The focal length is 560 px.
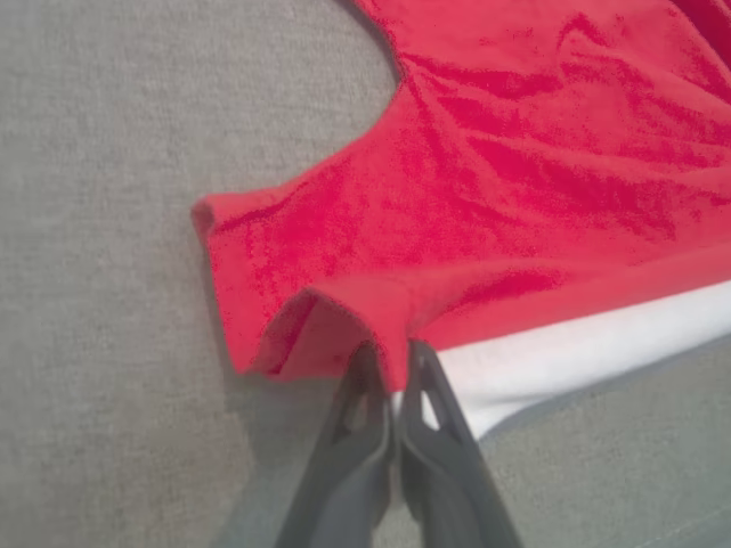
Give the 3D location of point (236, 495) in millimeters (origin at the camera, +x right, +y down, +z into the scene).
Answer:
(-36, 62, 155)

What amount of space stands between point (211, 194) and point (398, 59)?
9.5 centimetres

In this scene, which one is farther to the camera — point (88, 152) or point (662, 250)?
point (662, 250)

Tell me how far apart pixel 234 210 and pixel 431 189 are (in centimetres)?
7.2

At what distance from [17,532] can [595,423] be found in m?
0.194

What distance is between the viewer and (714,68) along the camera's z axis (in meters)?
0.281

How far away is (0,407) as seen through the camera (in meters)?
0.139

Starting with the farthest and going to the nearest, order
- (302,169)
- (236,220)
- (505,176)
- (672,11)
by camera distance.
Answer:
(672,11) → (505,176) → (302,169) → (236,220)

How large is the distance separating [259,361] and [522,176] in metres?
0.126

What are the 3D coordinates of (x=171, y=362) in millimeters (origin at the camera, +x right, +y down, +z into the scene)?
(-53, 25, 158)

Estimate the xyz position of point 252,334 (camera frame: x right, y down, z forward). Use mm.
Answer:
(-33, 18, 165)

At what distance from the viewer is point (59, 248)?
155 mm

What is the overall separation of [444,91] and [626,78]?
96mm

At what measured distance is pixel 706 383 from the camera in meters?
0.250

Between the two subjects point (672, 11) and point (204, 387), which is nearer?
point (204, 387)

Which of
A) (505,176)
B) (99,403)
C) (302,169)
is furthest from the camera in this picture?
(505,176)

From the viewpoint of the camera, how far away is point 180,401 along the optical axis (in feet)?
0.511

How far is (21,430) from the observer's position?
139mm

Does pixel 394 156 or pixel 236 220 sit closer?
pixel 236 220

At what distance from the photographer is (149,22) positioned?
7.52 inches

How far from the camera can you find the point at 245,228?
0.172 metres

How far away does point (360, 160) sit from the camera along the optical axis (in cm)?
19.6

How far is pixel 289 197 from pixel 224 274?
3.2 cm
